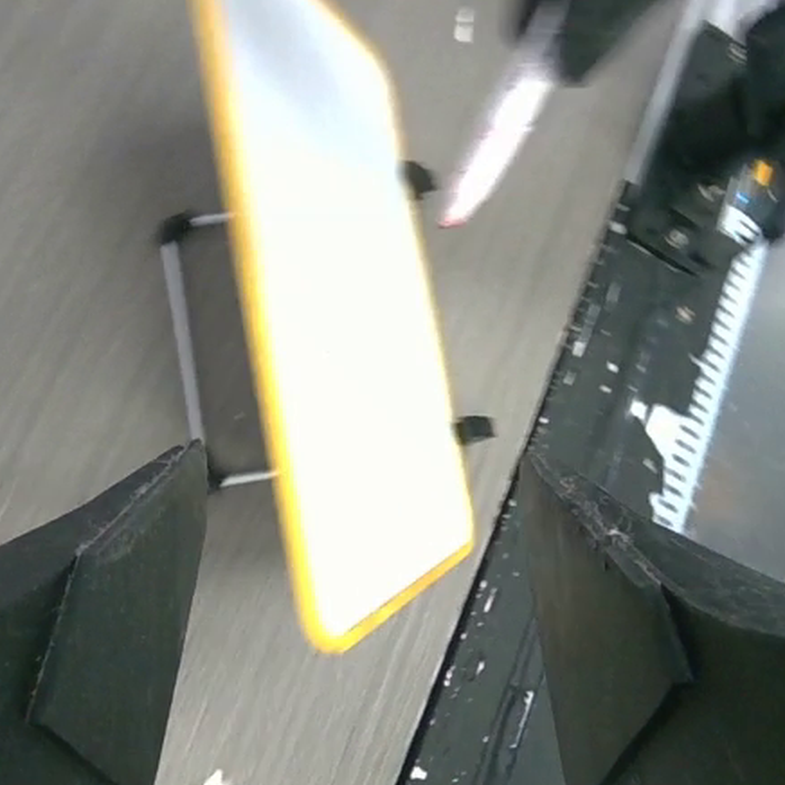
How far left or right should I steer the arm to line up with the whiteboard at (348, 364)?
left 0.8 cm
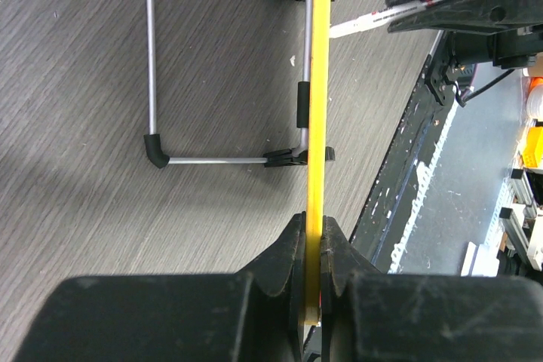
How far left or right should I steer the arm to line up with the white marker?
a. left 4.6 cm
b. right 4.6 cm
b
